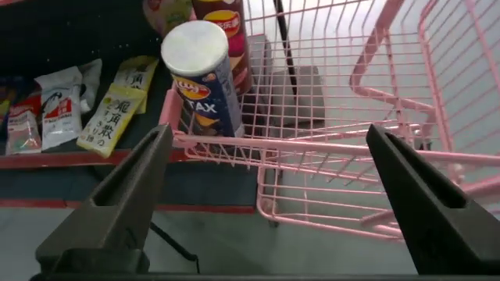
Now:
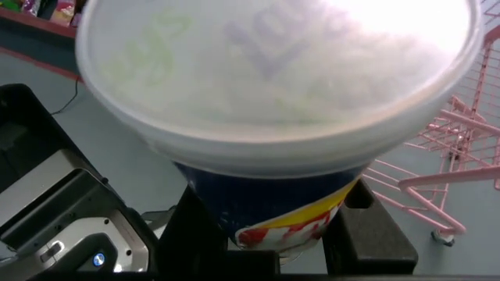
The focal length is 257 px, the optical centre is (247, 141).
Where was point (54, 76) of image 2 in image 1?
out of view
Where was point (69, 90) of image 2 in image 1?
out of view
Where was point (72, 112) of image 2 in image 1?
out of view
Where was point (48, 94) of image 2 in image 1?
out of view
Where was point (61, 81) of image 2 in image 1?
out of view
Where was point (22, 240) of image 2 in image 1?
out of view
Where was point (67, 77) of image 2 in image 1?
out of view
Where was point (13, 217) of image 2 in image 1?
out of view
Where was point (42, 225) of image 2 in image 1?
out of view
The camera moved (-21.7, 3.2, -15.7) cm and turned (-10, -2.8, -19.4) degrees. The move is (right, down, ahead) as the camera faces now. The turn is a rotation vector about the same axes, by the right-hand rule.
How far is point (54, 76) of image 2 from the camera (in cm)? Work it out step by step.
Match in image 1: out of view, so can't triangulate
Depth by eye ≈ 154.6 cm
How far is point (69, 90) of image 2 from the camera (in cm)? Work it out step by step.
Match in image 1: out of view, so can't triangulate
Depth by eye ≈ 149.1 cm
